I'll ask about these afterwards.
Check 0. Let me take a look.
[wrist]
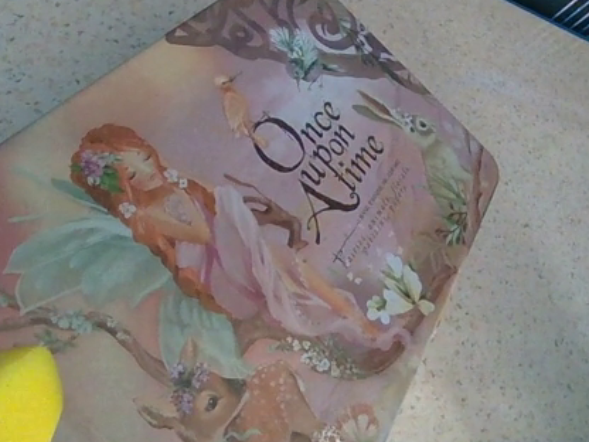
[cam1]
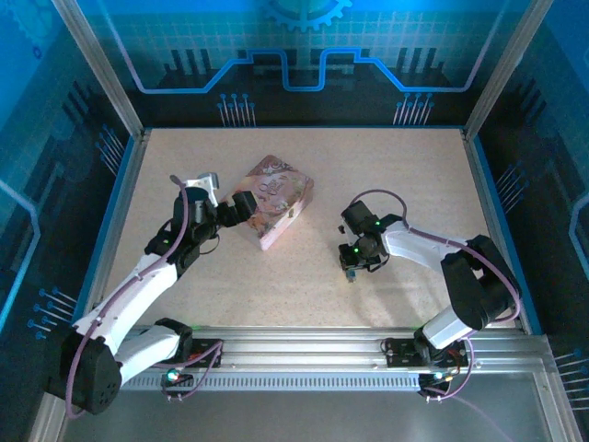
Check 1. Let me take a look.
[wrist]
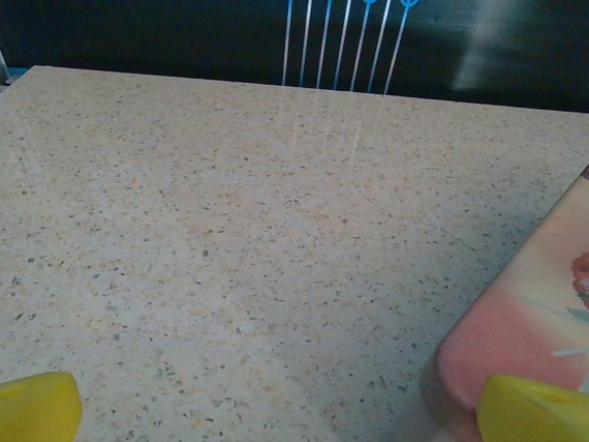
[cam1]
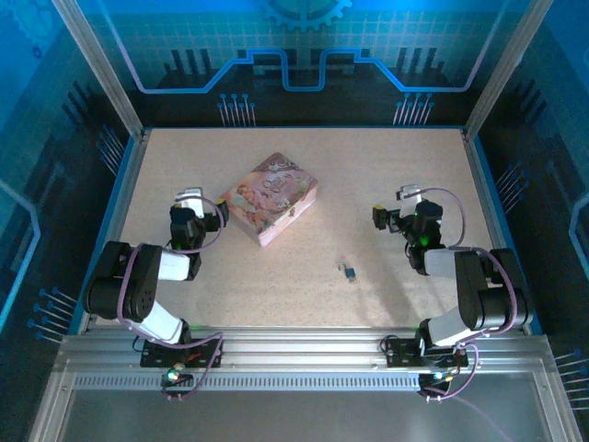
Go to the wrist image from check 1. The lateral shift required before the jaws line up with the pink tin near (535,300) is 8 centimetres to the right.
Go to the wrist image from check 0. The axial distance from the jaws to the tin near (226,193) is 13 centimetres.
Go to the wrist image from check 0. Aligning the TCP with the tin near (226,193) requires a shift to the left.
